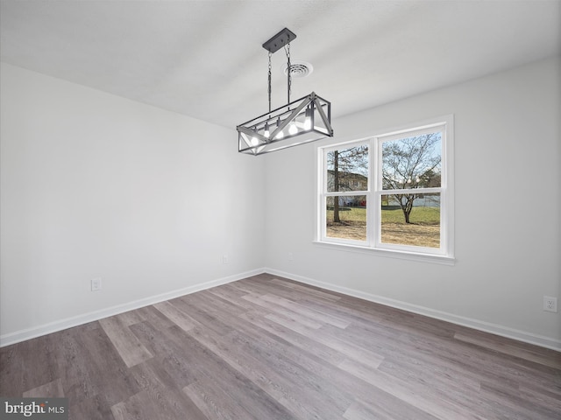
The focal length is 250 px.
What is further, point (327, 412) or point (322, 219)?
point (322, 219)

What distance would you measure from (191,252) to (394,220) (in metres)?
2.85

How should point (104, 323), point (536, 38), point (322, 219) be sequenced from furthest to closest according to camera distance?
point (322, 219)
point (104, 323)
point (536, 38)

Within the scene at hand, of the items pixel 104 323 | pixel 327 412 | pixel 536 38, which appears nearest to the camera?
pixel 327 412

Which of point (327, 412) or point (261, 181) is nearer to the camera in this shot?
point (327, 412)

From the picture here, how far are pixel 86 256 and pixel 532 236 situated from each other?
4.45 meters

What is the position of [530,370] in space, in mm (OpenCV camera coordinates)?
(1915, 1231, 1936)

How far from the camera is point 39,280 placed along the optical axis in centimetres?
248

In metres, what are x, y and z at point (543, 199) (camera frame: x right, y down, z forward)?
(2.35, -0.10, 2.26)

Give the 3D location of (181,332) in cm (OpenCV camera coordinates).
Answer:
(-99, 123, 253)

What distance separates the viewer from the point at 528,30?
1.89 m

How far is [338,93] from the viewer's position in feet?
9.46

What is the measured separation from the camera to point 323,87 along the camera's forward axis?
2734mm

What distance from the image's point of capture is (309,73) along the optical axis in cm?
243

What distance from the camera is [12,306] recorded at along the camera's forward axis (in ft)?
7.72

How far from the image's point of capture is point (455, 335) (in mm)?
2457

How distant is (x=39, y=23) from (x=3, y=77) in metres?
0.94

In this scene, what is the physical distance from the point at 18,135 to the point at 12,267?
4.06ft

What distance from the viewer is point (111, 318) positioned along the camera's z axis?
2848 millimetres

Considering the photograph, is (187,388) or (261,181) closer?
(187,388)

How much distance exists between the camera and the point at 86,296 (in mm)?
2758

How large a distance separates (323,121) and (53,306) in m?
3.15

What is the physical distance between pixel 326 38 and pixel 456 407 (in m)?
2.72
